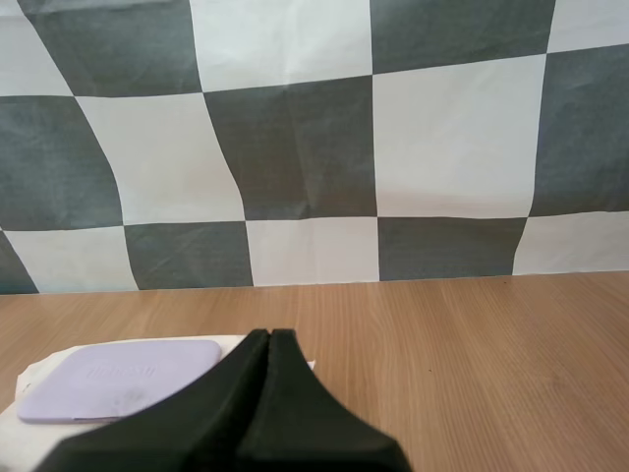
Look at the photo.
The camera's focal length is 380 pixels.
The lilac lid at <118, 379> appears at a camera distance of 23 centimeters.
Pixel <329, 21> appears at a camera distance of 32 centimeters.
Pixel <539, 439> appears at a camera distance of 26 centimeters.
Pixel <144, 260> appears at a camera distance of 48 centimeters.
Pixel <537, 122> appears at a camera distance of 36 centimeters.
